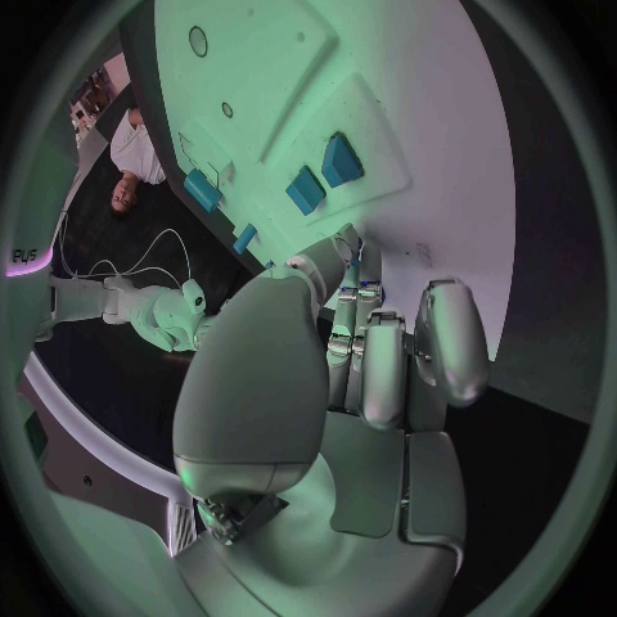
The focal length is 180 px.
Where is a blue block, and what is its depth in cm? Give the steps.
Position in the image: (305, 192)
Endpoints: (296, 178), (316, 205)
Span in the image = √((316 − 296)² + (205 − 178)²) = 34 px
Actual span ≈ 2.0 cm
Depth = focal length × actual span ÷ span in the image = 180 × 2.0 ÷ 34 = 10.6 cm
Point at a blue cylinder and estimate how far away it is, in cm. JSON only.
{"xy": [241, 244], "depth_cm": 22.9}
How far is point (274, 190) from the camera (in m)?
0.157
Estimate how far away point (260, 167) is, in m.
0.142
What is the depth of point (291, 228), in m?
0.199
